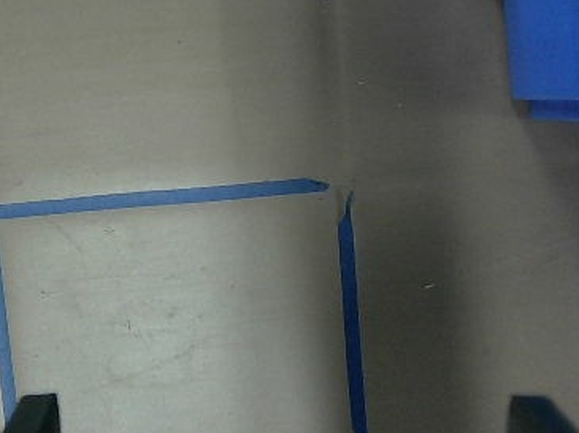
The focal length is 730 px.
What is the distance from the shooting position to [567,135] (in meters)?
0.489

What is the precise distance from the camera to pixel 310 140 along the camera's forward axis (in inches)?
18.96

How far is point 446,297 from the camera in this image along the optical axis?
1.638 ft

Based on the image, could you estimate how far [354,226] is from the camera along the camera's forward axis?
0.490 metres

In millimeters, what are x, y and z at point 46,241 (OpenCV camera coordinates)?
(-163, 17, 483)

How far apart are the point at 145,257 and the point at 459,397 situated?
228mm

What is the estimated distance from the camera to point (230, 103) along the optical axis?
0.476 m

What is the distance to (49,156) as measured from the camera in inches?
18.71

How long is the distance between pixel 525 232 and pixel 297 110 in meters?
0.167

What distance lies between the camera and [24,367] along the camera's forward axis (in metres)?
0.494

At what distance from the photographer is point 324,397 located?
19.88 inches

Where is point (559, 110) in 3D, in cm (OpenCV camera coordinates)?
(15.7, -6.3, 44.6)

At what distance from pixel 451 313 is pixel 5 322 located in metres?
0.299

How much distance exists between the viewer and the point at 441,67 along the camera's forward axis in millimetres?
479

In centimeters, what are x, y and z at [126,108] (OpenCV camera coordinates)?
(-10.8, -7.1, 47.3)

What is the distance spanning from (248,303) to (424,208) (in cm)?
13.1

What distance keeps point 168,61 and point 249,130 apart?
0.070m

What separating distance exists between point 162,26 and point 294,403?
26.7 centimetres
